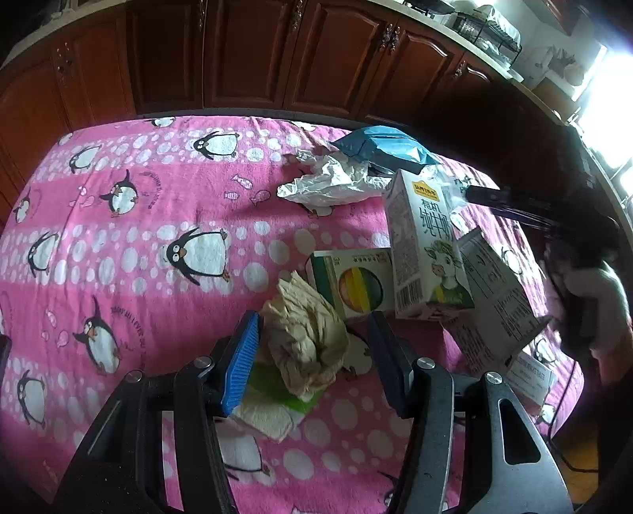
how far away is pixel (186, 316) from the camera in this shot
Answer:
Roughly 153 millimeters.
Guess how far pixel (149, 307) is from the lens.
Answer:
That's 148 millimeters.
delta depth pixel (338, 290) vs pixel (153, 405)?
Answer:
Something like 102 millimeters.
